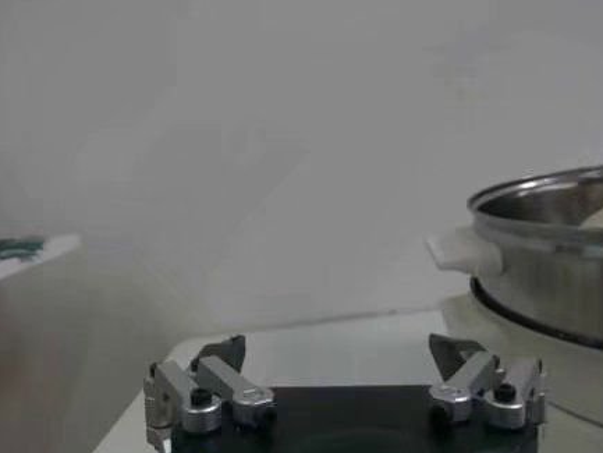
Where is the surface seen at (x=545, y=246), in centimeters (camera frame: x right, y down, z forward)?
(14.9, 1.2, 27.4)

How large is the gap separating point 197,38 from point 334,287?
43.4 cm

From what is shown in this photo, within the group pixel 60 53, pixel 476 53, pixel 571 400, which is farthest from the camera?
pixel 60 53

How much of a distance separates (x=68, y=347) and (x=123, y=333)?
105 millimetres

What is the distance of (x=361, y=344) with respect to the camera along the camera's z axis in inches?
25.28

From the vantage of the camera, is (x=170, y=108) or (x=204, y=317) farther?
(x=204, y=317)

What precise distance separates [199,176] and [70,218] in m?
0.231

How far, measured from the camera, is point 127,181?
2.417 feet

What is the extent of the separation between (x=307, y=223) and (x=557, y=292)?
18.69 inches

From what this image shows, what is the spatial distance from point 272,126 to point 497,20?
0.355 m

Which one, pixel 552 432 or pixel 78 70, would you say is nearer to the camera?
pixel 552 432

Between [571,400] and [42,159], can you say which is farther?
[42,159]

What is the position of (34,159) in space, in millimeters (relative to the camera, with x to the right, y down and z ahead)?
(-428, -107, 744)

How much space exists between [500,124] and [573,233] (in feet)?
1.505

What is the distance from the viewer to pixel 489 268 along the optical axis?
12.51 inches

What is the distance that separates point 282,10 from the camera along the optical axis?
2.185 ft

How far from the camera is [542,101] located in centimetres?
65.4

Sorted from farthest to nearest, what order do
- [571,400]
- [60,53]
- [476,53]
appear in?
[60,53]
[476,53]
[571,400]

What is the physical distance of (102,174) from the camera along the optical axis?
0.738 metres

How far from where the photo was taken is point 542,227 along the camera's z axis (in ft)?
0.894

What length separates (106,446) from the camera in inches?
19.81

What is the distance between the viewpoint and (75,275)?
77.5 centimetres

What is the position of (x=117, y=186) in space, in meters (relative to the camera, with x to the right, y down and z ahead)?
(-0.293, -0.064, 0.740)
